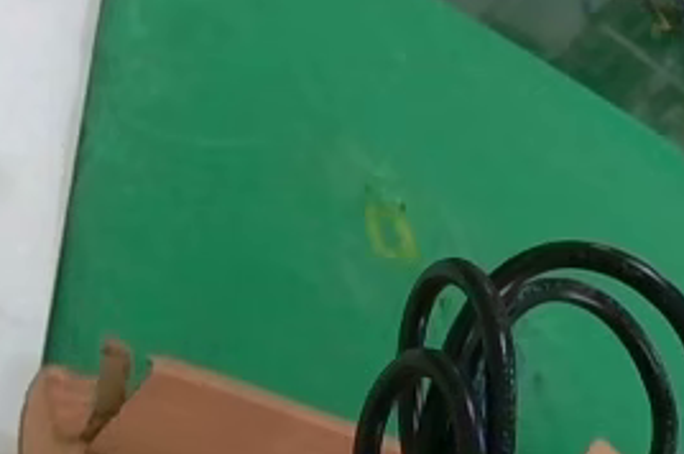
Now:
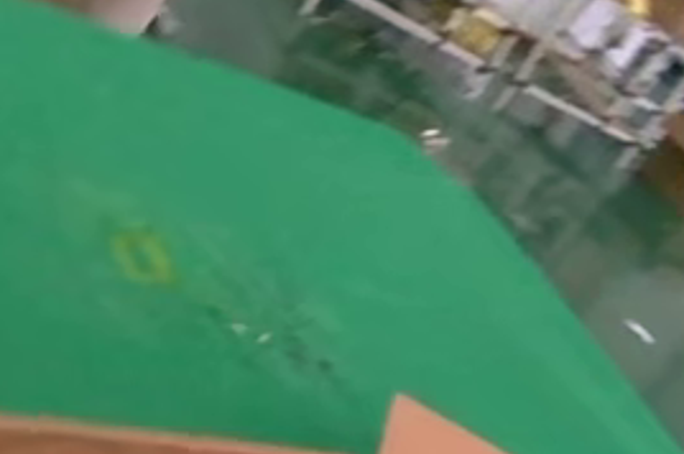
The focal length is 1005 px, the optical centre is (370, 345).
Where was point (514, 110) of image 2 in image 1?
out of view
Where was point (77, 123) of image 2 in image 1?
[363, 84]
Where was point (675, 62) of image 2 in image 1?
out of view
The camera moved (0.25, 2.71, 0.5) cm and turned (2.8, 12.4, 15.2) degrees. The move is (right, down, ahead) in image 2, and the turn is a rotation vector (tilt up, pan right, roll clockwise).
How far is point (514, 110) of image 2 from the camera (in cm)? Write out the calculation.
Match in image 1: out of view, so can't triangulate
Estimated depth ~ 493.8 cm
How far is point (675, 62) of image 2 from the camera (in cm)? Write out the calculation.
Match in image 1: out of view, so can't triangulate
Estimated depth ~ 533.2 cm
